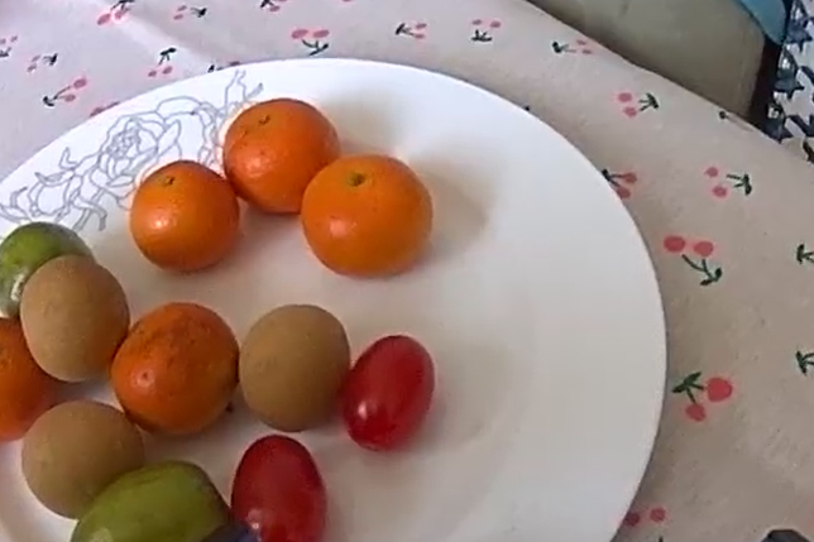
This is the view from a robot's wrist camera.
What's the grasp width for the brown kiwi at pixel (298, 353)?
approximately 25 millimetres
